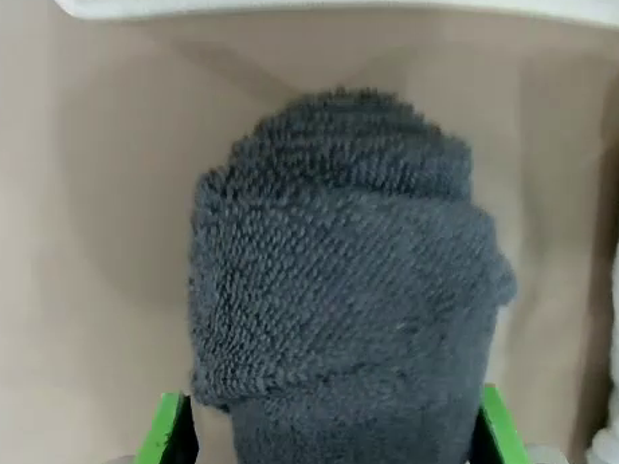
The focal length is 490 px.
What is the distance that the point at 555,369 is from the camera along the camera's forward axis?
19.8 cm

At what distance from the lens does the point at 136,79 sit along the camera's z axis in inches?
5.52

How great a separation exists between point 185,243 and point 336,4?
9.1 centimetres

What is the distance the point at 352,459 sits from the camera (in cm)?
9.9

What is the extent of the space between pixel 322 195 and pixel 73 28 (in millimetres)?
102

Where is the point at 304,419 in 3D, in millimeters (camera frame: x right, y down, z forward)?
(-1, 40, 98)

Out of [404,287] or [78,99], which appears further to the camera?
[78,99]

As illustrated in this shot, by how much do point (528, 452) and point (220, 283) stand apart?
8.2 centimetres

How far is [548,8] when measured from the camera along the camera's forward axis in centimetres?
15.5

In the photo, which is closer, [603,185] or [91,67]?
[91,67]

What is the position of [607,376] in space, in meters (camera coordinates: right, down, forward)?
(0.152, 0.072, 0.209)

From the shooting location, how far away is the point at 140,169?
0.478 feet

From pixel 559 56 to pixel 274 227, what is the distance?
147 mm

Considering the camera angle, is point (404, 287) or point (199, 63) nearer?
point (404, 287)

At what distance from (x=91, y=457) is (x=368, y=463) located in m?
0.118

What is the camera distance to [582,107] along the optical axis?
6.93 inches

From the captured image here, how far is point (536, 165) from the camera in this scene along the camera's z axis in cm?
17.6

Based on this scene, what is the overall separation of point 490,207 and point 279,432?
0.119m

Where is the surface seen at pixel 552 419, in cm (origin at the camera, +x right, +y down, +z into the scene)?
(11.8, 9.0, 20.4)

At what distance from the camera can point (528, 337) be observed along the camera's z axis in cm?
19.0

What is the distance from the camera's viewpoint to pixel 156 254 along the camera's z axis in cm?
15.1

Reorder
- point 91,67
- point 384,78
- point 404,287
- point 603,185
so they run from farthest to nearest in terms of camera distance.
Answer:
1. point 603,185
2. point 384,78
3. point 91,67
4. point 404,287

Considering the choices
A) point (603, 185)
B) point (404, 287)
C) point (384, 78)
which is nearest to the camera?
point (404, 287)
